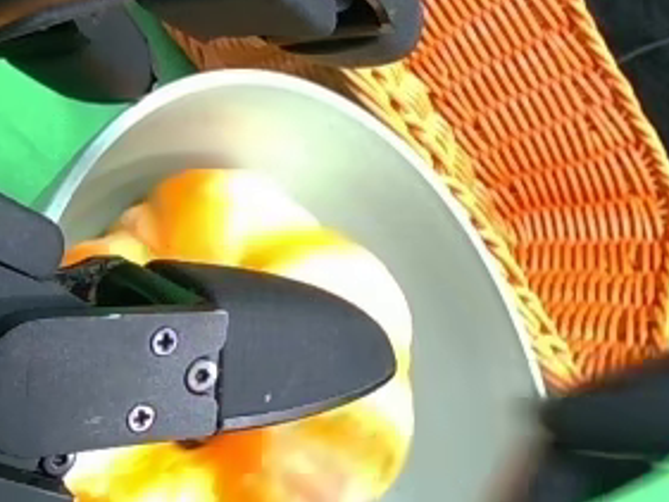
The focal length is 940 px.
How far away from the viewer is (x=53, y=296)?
0.113 meters

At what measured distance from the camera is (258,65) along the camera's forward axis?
330 mm

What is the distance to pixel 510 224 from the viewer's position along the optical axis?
49.8 centimetres

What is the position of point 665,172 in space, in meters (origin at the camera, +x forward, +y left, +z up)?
(0.480, -0.163, 0.039)

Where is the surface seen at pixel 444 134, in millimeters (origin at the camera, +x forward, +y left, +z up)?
(463, -52, 57)

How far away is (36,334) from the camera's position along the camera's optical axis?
109 millimetres

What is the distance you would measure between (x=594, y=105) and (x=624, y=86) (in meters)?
0.017

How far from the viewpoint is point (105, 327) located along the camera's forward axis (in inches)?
4.51

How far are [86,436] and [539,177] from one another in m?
0.403

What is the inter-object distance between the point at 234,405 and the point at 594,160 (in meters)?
0.385

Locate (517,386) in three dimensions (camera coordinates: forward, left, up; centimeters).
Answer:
(28.9, -5.4, -4.0)

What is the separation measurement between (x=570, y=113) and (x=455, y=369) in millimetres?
218

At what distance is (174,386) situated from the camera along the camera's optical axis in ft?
0.405

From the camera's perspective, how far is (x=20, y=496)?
11.4 cm

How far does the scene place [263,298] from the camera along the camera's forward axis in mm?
133

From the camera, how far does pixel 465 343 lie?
29.4 cm
